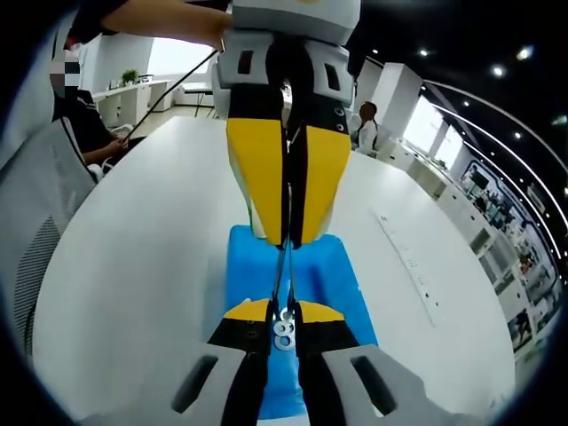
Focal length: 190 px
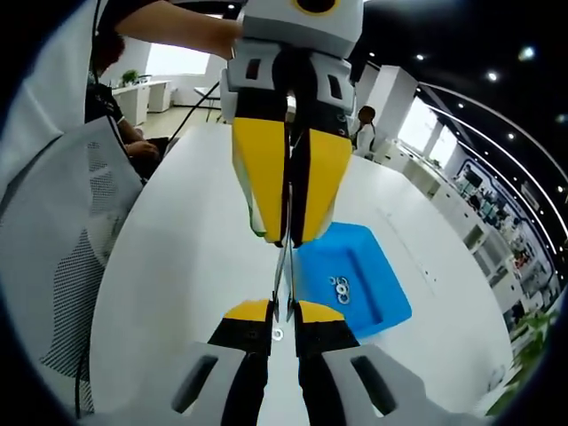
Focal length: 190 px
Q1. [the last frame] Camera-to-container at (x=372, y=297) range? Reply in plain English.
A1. Looking through the camera, the container at (x=372, y=297) is about 24.8 cm away.

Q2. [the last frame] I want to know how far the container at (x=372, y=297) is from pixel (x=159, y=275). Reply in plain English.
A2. Measured in 3D, the distance from the container at (x=372, y=297) to pixel (x=159, y=275) is 29.8 cm.

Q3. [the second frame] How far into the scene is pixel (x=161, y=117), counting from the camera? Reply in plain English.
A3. The range from the camera to pixel (x=161, y=117) is 269.7 cm.

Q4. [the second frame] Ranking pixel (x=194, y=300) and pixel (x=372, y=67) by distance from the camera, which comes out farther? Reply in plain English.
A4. Of pixel (x=194, y=300) and pixel (x=372, y=67), the one with the larger depth is pixel (x=372, y=67).

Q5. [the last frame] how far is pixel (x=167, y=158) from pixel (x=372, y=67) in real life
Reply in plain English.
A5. Pixel (x=372, y=67) and pixel (x=167, y=158) are 508.5 cm apart.

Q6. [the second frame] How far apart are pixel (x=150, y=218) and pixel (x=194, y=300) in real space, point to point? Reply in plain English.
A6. Measured in 3D, the distance from pixel (x=150, y=218) to pixel (x=194, y=300) is 15.3 cm.

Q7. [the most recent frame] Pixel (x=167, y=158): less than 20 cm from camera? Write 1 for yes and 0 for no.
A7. 0

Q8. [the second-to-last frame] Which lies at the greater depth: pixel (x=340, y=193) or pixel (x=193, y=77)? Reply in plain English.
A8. Measured from the camera, the farther of pixel (x=340, y=193) and pixel (x=193, y=77) is pixel (x=193, y=77).

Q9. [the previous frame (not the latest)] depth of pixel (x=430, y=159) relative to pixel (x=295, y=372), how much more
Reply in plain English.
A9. Depth-wise, pixel (x=430, y=159) exceeds pixel (x=295, y=372) by 388.7 cm.

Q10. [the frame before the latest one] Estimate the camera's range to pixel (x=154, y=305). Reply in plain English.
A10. Pixel (x=154, y=305) is at a depth of 13.7 cm.

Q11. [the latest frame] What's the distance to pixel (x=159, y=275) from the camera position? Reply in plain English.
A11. Relative to the camera, pixel (x=159, y=275) sits at a depth of 18.3 cm.

